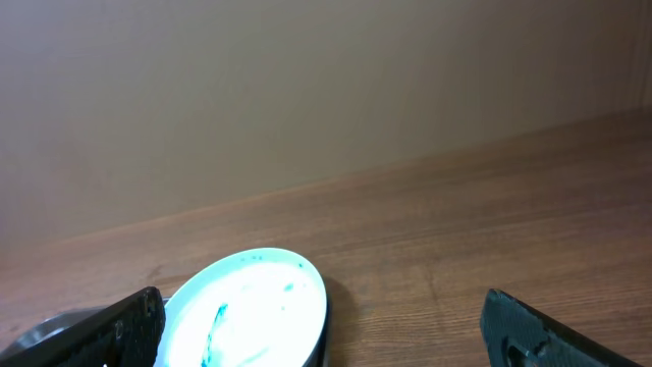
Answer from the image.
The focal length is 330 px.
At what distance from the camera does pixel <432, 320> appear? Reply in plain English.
Roughly 29.7 cm.
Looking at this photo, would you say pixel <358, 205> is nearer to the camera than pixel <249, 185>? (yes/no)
yes
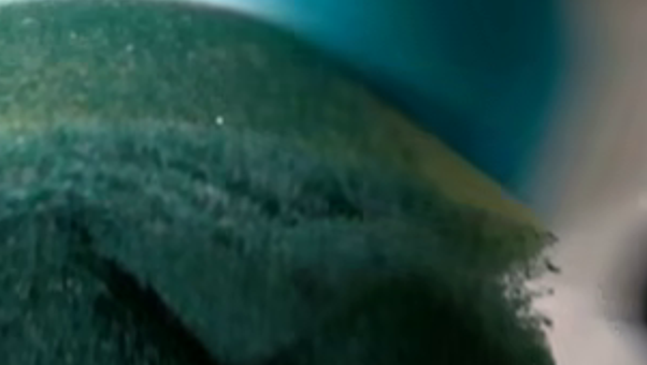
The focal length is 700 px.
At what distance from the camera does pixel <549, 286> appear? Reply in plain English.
Roughly 11.1 cm.
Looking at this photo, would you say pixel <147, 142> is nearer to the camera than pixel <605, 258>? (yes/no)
yes
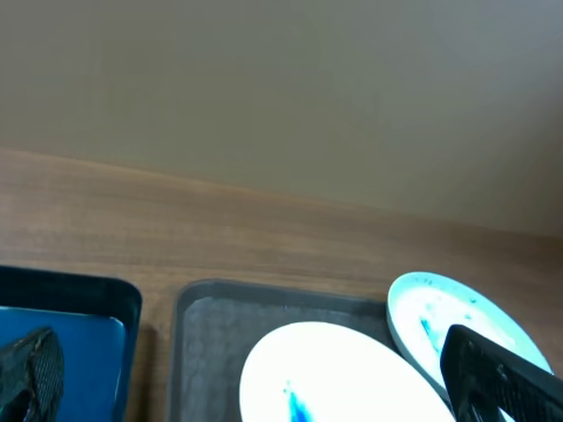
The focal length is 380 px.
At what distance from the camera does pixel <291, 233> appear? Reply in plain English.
Roughly 56.3 cm.
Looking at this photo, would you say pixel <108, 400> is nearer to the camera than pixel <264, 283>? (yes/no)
yes
